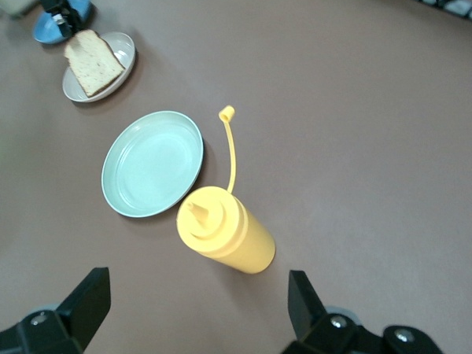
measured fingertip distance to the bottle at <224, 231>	0.100 meters
